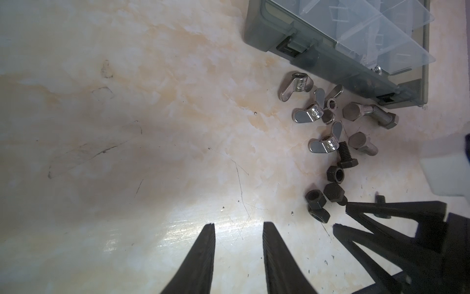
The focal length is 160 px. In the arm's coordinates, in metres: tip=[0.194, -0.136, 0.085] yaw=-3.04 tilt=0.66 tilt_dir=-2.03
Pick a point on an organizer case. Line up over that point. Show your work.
Organizer case: at (331, 66)
Where the gripper would land: (207, 202)
Gap right in the image ≈ 0.138 m
Gap up in the image ≈ 0.142 m
Image right, in the arm's axes = (cos(yaw), sin(yaw)) = (cos(-3.04), sin(-3.04)) = (-0.995, -0.101)
Image up, in the arm's axes = (-sin(yaw), cos(yaw)) = (0.101, -0.995)
Move = gap right · image right + gap up · image up = 0.138 · (-0.995, -0.101) + 0.142 · (0.101, -0.995) = (-0.123, -0.155) m
Target = tip + move = (0.194, -0.136) + (-0.123, -0.155) = (0.071, -0.291) m
Distance to move = √((-0.123)² + (-0.155)²) = 0.198 m
Lined up before the move (within 0.02 m)? 0.198 ≥ 0.02, so no
